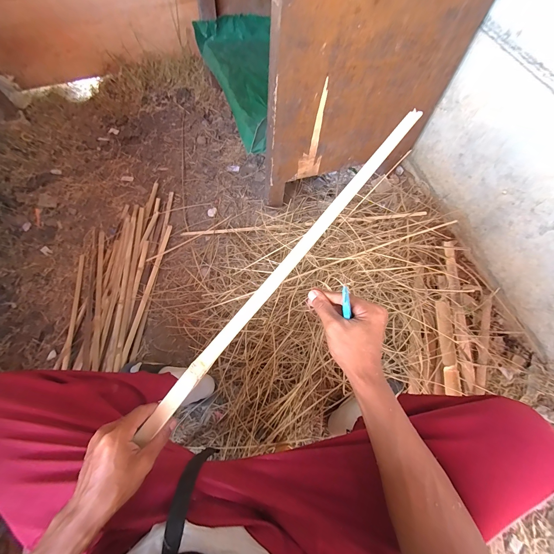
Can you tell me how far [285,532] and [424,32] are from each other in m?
0.972

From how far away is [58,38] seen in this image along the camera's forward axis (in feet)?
3.530

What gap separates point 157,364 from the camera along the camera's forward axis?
2.455 ft

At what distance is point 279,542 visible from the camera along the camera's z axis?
358 millimetres

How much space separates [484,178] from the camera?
0.754 meters

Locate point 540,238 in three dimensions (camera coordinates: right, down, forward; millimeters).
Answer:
(639, -93, 666)

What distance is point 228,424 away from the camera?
708 mm

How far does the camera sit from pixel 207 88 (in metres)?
1.194

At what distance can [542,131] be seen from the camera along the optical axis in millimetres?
605

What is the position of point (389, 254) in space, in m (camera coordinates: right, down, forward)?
(0.330, -0.066, 0.803)

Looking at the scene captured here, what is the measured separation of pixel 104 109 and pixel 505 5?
1.364m

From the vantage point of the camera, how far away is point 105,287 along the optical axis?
33.81 inches

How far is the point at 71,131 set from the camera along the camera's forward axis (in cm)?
111.9

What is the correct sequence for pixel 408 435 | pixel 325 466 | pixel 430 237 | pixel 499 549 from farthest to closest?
pixel 430 237 → pixel 499 549 → pixel 325 466 → pixel 408 435

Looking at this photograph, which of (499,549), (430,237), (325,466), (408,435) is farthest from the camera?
(430,237)

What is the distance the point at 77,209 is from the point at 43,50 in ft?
2.267

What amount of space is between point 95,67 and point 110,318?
45.95 inches

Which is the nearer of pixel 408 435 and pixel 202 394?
pixel 408 435

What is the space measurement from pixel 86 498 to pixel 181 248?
714mm

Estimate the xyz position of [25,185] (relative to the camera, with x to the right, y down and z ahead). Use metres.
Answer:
(-0.920, -0.336, 1.007)

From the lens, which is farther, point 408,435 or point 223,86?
point 223,86

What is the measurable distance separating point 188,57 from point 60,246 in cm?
99.7

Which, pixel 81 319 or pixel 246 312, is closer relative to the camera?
pixel 246 312
